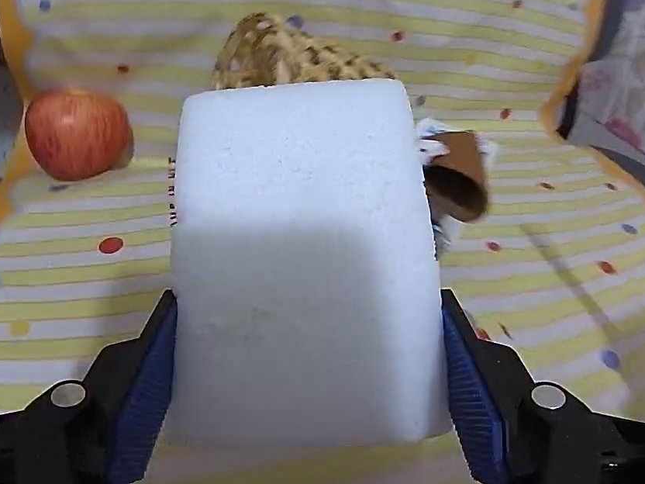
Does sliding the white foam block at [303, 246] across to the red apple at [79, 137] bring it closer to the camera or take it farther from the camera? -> Farther.
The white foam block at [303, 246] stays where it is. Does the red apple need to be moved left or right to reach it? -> Right.
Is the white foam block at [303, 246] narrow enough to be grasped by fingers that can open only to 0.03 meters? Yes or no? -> No.
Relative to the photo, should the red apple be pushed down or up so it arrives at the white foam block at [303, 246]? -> Down.
